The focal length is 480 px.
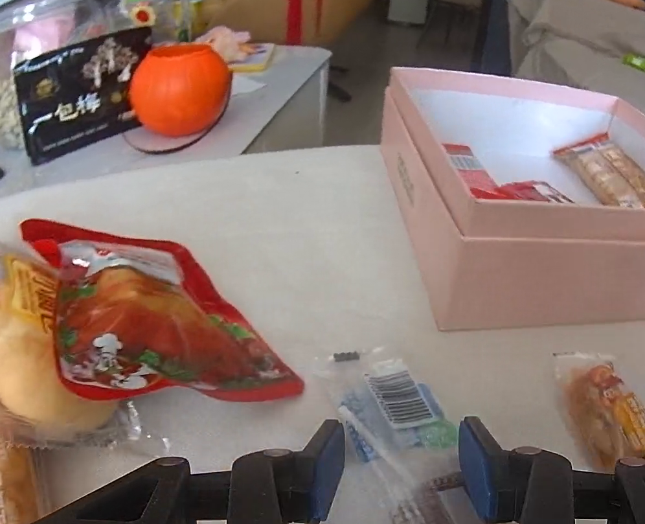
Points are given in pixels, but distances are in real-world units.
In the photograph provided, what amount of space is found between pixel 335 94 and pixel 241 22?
0.54 metres

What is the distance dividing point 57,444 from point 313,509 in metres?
0.10

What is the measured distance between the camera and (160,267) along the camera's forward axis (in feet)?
0.68

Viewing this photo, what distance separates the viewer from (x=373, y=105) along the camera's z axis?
1971 mm

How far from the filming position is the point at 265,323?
0.700 ft

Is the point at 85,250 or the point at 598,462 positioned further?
the point at 85,250

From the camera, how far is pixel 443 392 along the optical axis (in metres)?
0.18

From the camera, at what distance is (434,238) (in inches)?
8.43

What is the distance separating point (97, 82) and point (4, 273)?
24.99 inches

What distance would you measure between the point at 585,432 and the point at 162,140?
25.92 inches

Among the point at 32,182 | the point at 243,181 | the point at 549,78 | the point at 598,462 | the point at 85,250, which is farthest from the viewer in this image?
the point at 549,78

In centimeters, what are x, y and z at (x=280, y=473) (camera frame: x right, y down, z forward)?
(-1.0, 4.4, 9.6)

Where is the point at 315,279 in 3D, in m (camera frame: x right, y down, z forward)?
(-0.004, 0.008, 0.237)

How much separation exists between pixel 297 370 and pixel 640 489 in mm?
142

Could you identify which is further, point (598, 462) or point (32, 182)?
point (32, 182)

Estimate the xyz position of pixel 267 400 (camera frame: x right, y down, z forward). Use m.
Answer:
(-0.021, 0.049, 0.169)

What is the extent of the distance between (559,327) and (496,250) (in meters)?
0.06

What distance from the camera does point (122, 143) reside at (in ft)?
2.23

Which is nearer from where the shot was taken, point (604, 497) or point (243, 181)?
point (604, 497)

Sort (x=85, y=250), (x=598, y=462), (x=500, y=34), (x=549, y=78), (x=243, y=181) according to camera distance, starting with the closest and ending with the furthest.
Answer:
(x=598, y=462) < (x=85, y=250) < (x=243, y=181) < (x=549, y=78) < (x=500, y=34)

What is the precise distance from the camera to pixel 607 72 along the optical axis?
1.10 meters

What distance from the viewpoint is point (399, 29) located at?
11.633ft

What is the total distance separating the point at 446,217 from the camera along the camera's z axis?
0.20 m
